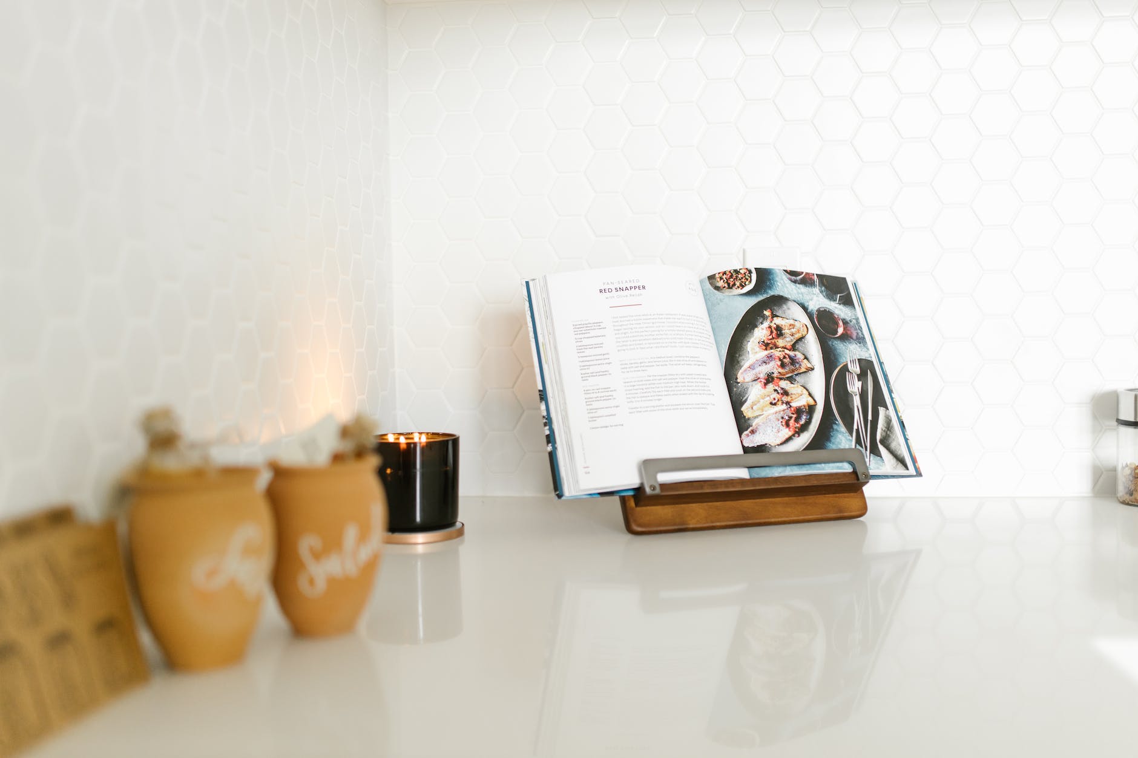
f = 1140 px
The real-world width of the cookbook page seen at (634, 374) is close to 0.18 m.
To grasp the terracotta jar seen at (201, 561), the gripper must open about 0.10 m.
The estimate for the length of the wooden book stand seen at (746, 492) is 0.28 m.
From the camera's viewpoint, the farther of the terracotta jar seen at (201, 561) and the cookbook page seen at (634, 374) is the cookbook page.
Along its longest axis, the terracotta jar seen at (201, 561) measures 0.14 m.
